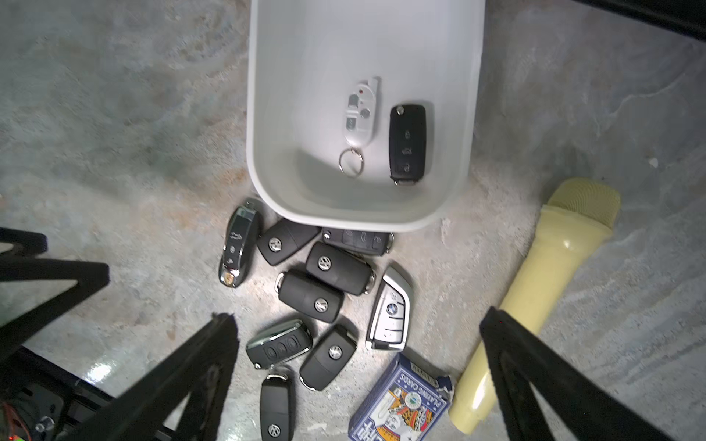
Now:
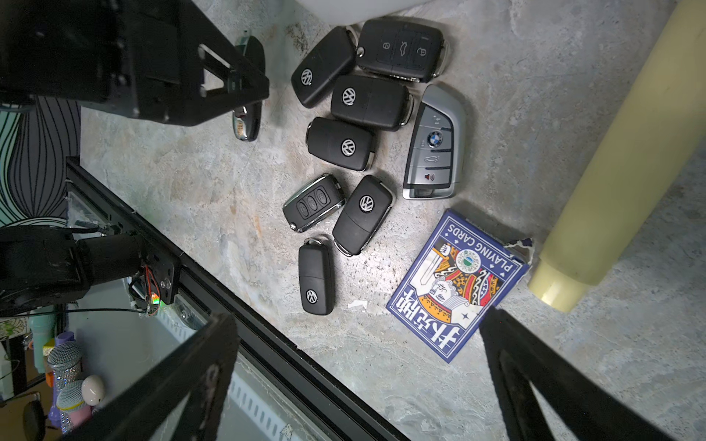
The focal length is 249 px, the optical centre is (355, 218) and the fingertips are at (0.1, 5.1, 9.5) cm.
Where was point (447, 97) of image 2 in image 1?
[401, 279]
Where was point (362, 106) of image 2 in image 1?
[335, 273]
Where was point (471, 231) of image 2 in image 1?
[416, 379]
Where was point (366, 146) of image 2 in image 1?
[336, 306]
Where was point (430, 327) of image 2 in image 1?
out of view
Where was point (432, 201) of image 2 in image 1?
[387, 350]
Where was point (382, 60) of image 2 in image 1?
[347, 242]
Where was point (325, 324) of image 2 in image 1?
out of view
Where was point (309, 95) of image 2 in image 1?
[277, 257]
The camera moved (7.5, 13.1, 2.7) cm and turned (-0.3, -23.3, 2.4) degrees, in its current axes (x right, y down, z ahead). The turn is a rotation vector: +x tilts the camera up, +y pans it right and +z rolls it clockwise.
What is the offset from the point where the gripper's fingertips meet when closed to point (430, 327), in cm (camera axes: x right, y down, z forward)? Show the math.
Match in image 1: out of view, so can't triangulate
Depth by eye ≈ 18.2 cm
Right of the camera ≈ 5.5 cm
Down from the camera ≈ 7.4 cm
Offset = (right, down, depth) − fingertips = (5.5, 7.4, 18.2) − (0.1, 5.1, 9.5) = (5.4, 2.3, 8.7) cm
Between the fingers? no
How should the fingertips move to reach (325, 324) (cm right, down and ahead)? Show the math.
Match in image 1: out of view, so can't triangulate
Depth by eye ≈ 24.2 cm
Right of the camera ≈ -2.8 cm
Down from the camera ≈ 9.6 cm
Offset = (right, down, depth) − fingertips = (-2.8, 9.6, 24.2) − (0.1, 5.1, 9.5) = (-2.9, 4.5, 14.7) cm
Between the fingers? no
